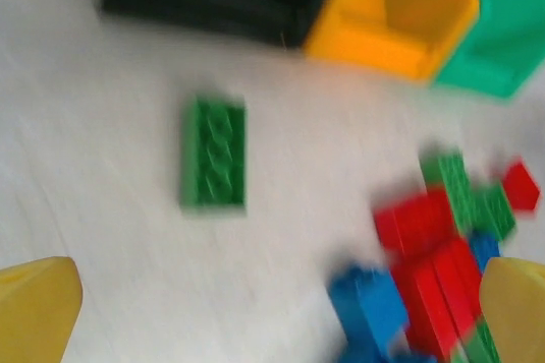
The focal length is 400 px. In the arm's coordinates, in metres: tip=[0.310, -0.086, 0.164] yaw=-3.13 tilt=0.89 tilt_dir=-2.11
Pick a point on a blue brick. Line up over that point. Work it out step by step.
Blue brick: at (368, 304)
Going straight down, the gripper lands at: (131, 257)
Offset right in the image ≈ 0.141 m
Offset up in the image ≈ -0.033 m
Image right, in the arm's axes = (cos(yaw), sin(yaw)) = (cos(-3.13), sin(-3.13)) = (-1.000, -0.012)
Image up, in the arm's axes = (-sin(yaw), cos(yaw)) = (0.012, -1.000)
Move = offset right × image right + offset up × image up = 0.141 × (-1.000, -0.012) + (-0.033) × (0.012, -1.000) = (-0.141, 0.031) m
Goal = tip + move = (0.310, -0.086) + (-0.141, 0.031) = (0.169, -0.055) m
Distance to move = √((-0.141)² + 0.031²) = 0.144 m
Lined up before moving (within 0.02 m)? 0.144 ≥ 0.02, so no
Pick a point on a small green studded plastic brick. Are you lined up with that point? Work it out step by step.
Small green studded plastic brick: at (214, 122)
Going straight down, the gripper lands at: (131, 257)
Offset right in the image ≈ 0.035 m
Offset up in the image ≈ 0.073 m
Image right, in the arm's axes = (cos(yaw), sin(yaw)) = (cos(-3.13), sin(-3.13)) = (-1.000, -0.012)
Image up, in the arm's axes = (-sin(yaw), cos(yaw)) = (0.012, -1.000)
Move = offset right × image right + offset up × image up = 0.035 × (-1.000, -0.012) + 0.073 × (0.012, -1.000) = (-0.034, -0.073) m
Goal = tip + move = (0.310, -0.086) + (-0.034, -0.073) = (0.276, -0.159) m
Distance to move = √((-0.034)² + (-0.073)²) = 0.081 m
Lined up (within 0.02 m)? 0.081 ≥ 0.02, so no
